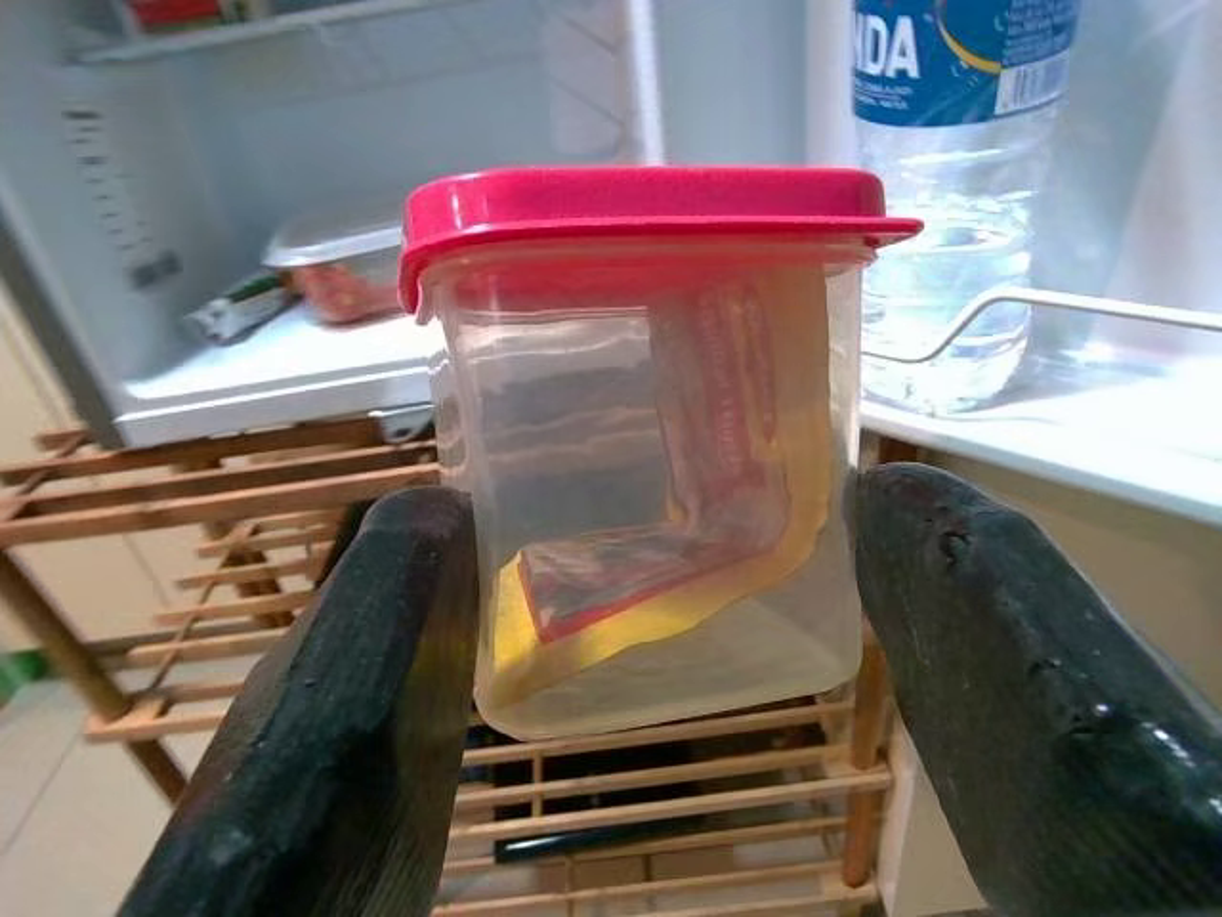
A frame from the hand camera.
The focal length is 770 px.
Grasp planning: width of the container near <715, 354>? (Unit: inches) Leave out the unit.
2.3
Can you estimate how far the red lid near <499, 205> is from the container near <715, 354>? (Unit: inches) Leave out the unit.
1.3
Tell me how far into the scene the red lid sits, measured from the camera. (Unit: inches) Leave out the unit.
3.3
